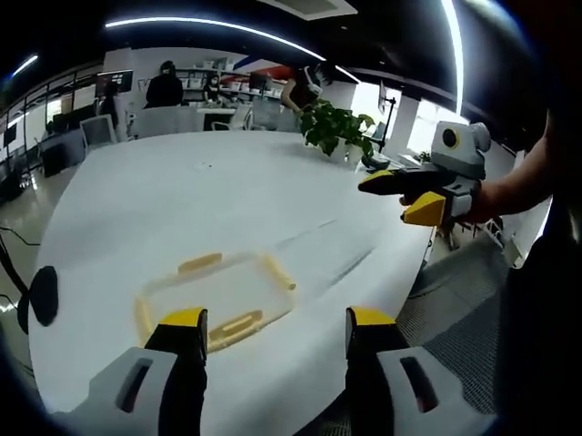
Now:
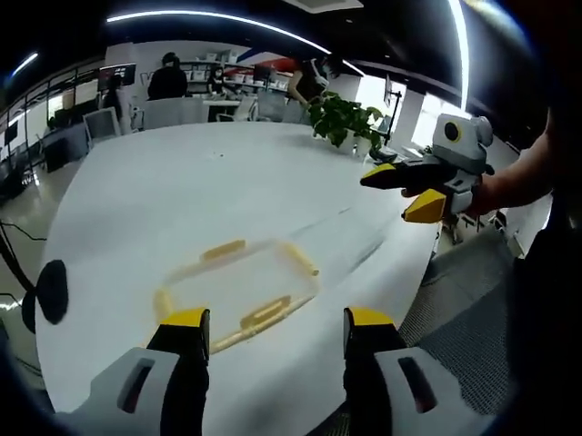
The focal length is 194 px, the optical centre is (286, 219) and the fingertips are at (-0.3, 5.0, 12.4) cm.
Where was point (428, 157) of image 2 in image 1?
[427, 165]
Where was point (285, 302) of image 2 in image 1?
[256, 316]
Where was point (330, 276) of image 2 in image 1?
[310, 289]
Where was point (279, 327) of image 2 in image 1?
[252, 340]
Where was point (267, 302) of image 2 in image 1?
[238, 315]
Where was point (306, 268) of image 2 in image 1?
[282, 282]
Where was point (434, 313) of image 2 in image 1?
[422, 327]
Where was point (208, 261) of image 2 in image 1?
[184, 273]
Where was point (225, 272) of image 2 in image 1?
[200, 284]
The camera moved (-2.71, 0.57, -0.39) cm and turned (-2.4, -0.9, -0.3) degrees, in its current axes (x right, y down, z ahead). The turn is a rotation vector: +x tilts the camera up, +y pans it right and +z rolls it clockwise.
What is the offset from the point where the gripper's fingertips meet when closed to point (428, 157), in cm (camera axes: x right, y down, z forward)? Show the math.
Same point in image 1: (427, 165)
Lens distortion: too large to triangulate
Depth by eye ~ 20.8 cm
Right of the camera ~ 20.3 cm
Down from the camera ~ -8.8 cm
From the fingertips = (right, down, depth) - fingertips = (20.3, -8.8, 20.8) - (-0.3, 5.0, 12.4) = (20.6, -13.8, 8.4) cm
Is that point where the fingertips would close? no
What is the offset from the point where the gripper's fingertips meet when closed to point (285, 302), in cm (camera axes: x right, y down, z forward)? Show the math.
Same point in image 1: (256, 316)
Lens distortion: too large to triangulate
Depth by eye ~ 21.1 cm
Right of the camera ~ -0.1 cm
Down from the camera ~ 9.7 cm
From the fingertips = (right, down, depth) - fingertips = (-0.1, 9.7, 21.1) - (-0.3, 5.0, 12.4) = (0.2, 4.7, 8.7) cm
Is that point where the fingertips would close? no
